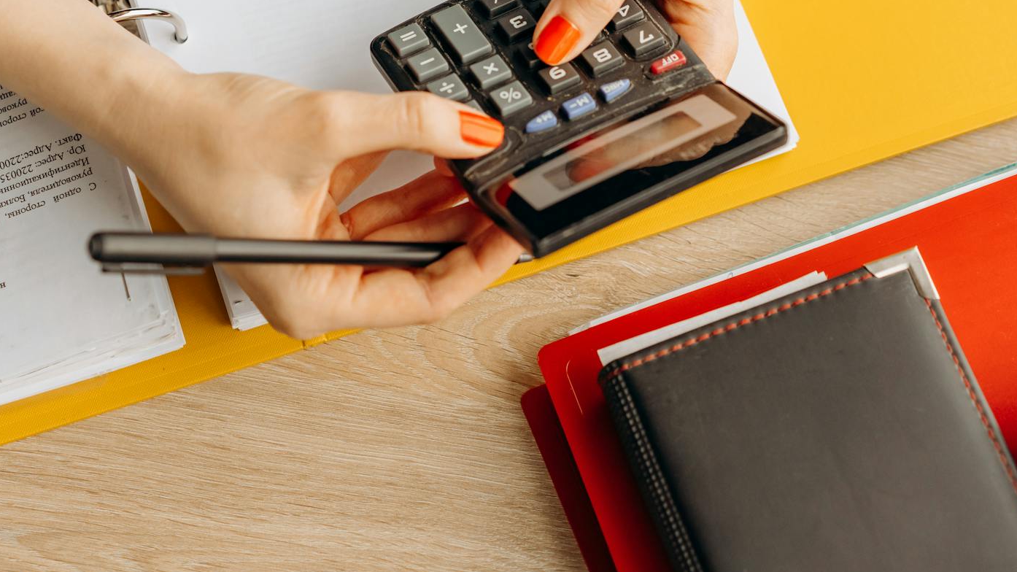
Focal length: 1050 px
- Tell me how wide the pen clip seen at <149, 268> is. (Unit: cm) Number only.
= 0.4
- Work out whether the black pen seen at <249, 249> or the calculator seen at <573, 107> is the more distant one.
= calculator
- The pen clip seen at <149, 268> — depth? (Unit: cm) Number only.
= 35.7
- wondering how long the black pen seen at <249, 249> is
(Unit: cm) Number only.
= 11.7
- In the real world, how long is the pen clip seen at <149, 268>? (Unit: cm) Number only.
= 3.5
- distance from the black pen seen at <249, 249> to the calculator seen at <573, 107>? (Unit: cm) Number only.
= 14.2
